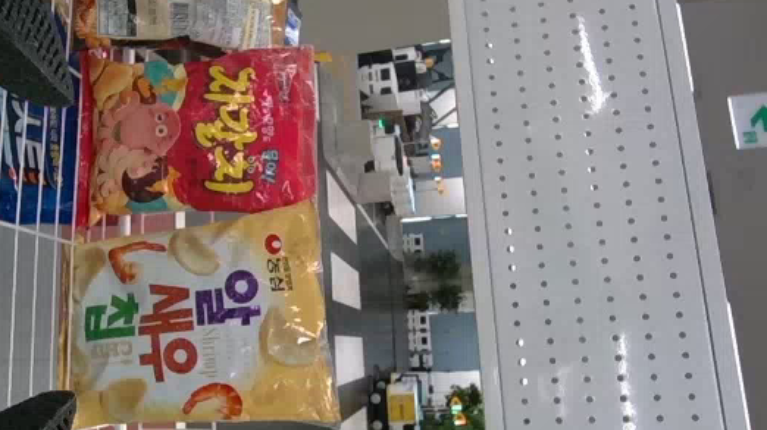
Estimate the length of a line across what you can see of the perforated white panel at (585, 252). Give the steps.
Real size ≈ 19.1 cm
Opposite edges: (473, 264), (716, 239)
Size in pixels = √((716 − 473)² + (264 − 239)²) = 244 px
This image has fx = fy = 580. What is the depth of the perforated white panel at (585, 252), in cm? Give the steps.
Depth = focal length × real size / size in pixels = 580 × 19.1 / 244 = 45.4 cm
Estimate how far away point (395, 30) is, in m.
2.416
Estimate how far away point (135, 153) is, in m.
0.513
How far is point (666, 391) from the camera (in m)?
0.448
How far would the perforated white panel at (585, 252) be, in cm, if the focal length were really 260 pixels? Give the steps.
Depth = focal length × real size / size in pixels = 260 × 19.1 / 244 = 20.4 cm
